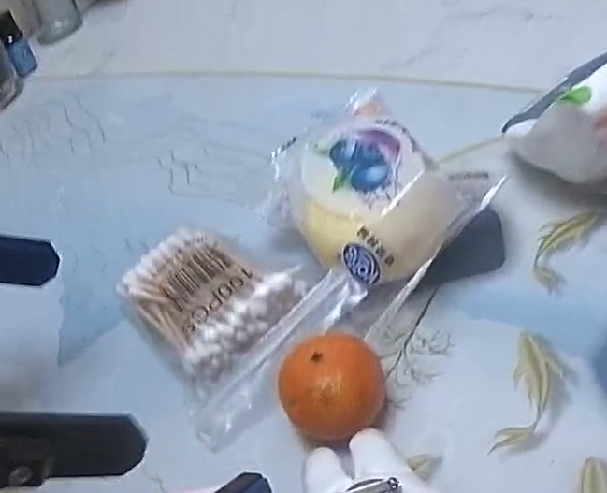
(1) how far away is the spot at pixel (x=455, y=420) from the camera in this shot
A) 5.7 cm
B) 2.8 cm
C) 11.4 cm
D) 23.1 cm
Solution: D
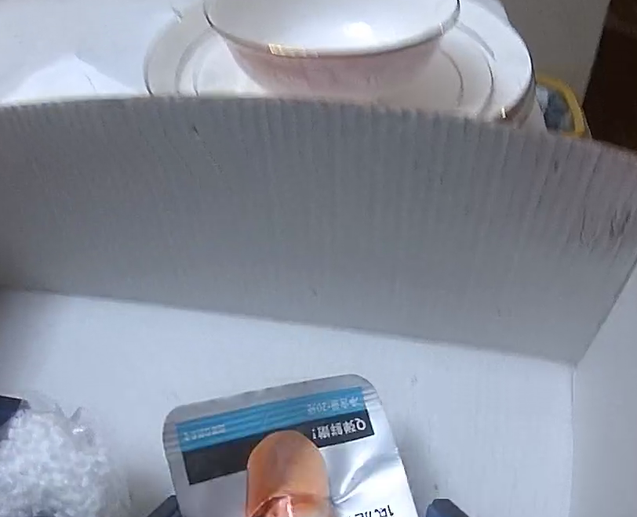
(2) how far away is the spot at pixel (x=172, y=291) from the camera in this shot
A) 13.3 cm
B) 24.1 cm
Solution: B
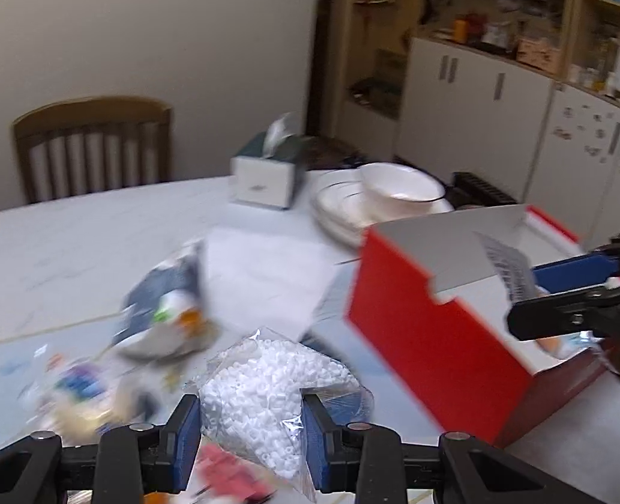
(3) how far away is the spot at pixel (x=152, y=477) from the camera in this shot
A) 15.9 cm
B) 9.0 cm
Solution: B
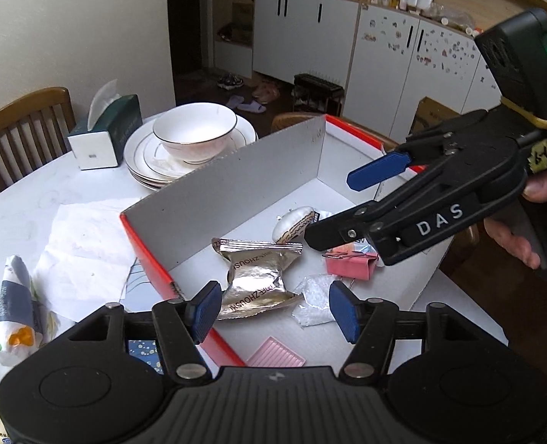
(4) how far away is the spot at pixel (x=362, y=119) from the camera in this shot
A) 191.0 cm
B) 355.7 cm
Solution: A
